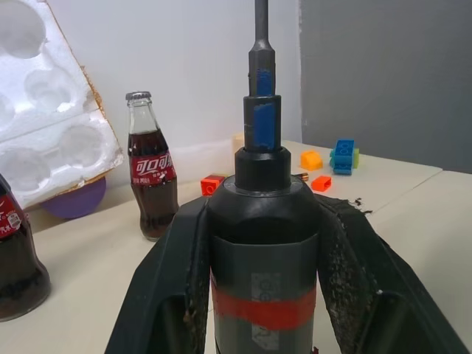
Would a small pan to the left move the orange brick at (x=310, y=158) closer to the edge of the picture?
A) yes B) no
A) yes
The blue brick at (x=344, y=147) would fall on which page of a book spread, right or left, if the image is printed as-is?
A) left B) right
B) right
